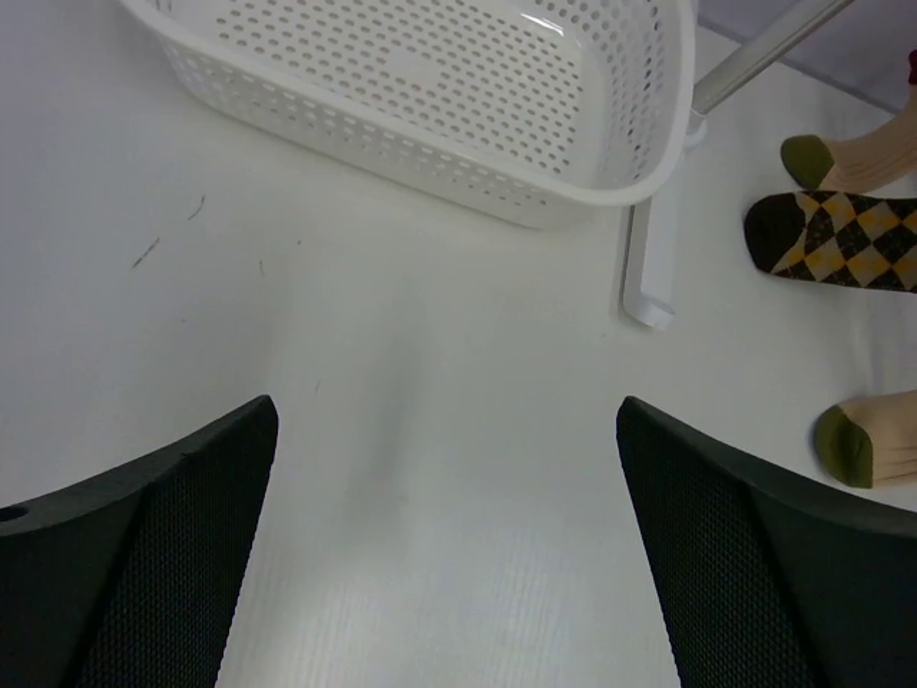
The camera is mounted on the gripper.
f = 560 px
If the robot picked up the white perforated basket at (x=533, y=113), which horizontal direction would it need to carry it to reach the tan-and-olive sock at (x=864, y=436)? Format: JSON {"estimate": "right"}
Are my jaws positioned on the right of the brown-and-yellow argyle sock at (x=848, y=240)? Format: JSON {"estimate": false}
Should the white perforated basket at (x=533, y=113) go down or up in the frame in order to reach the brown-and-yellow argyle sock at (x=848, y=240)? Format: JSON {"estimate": "down"}
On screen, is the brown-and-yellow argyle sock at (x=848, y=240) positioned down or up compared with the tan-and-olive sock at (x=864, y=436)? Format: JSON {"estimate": "up"}
